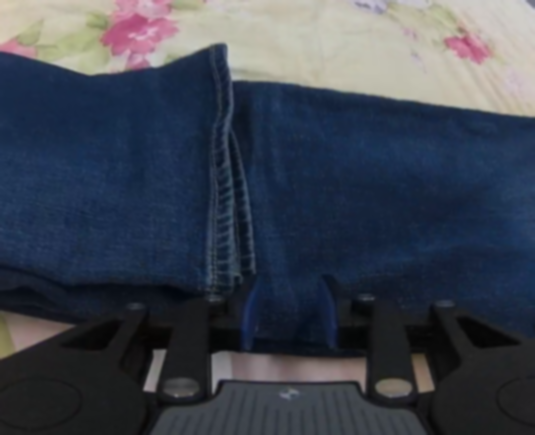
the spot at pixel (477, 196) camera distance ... 25.7 centimeters
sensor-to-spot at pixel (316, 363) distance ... 17.9 centimeters
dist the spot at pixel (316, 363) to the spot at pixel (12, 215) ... 17.4 centimeters
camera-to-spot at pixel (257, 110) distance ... 25.0 centimeters
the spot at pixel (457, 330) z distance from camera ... 7.8 centimeters
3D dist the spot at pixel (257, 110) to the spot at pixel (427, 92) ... 19.7 centimeters
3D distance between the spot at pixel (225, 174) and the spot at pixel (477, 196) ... 20.1 centimeters
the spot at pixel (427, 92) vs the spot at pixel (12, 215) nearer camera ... the spot at pixel (12, 215)
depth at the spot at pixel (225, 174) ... 19.6 centimeters
